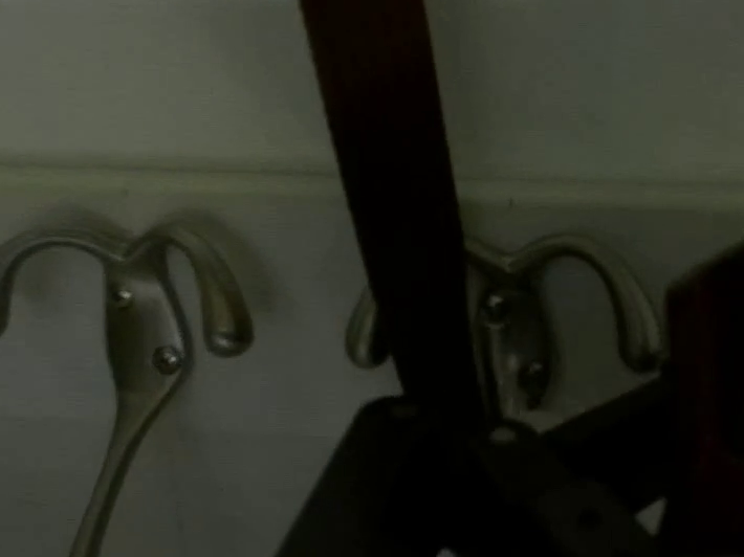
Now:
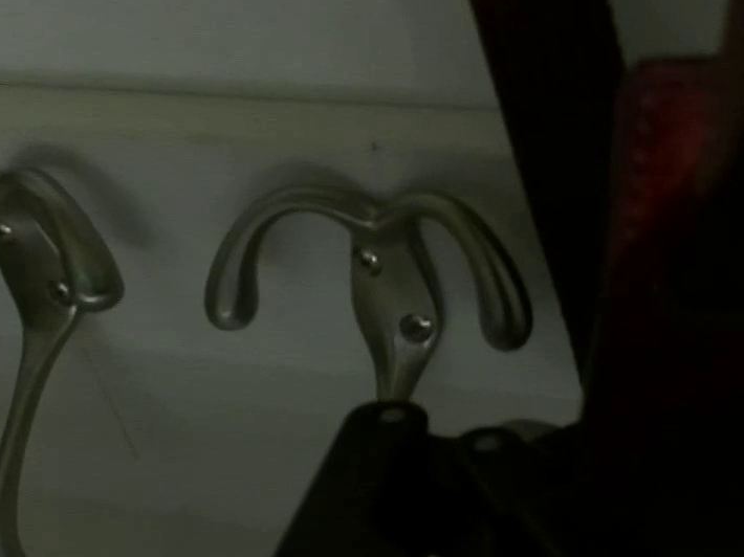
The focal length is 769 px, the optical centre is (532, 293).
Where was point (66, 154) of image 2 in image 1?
[210, 216]
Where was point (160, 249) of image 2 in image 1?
[280, 312]
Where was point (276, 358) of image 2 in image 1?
hidden
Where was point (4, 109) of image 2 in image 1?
[151, 181]
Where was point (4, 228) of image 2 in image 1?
[124, 293]
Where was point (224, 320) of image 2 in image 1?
[361, 358]
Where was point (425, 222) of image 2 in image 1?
[557, 264]
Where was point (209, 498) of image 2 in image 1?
out of view
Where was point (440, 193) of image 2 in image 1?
[575, 235]
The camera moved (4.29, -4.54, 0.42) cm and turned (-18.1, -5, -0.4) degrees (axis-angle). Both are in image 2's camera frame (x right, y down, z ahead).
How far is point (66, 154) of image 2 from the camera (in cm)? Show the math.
Match in image 1: (210, 216)
Lens distortion: small
Corrected for the turn = (210, 216) rotated by (18.1, 5, 0.4) degrees = (264, -42)
Disparity in x = 264 - 66 = 198 px
Pixels from centre = 264 - 532 = -268 px
Depth = (focal length * move right - pixels from centre * move ahead) / disparity = (769 * 4.29 - (-268) * 0.42) / 198 = (3299.01 - (-112.56)) / 198 = 3411.57 / 198 = 17.2 cm
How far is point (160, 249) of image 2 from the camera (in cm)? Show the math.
Match in image 1: (280, 312)
Lens distortion: small
Corrected for the turn = (280, 312) rotated by (18.1, 5, 0.4) degrees = (344, 63)
Disparity in y = 63 - 249 = -186 px
Pixels from centre = 63 - 293 = -230 px
Depth = (focal length * move down - pixels from centre * move ahead) / disparity = (769 * (-4.54) - (-230) * 0.42) / (-186) = (-3491.26 - (-96.6)) / (-186) = -3394.66 / (-186) = 18.3 cm
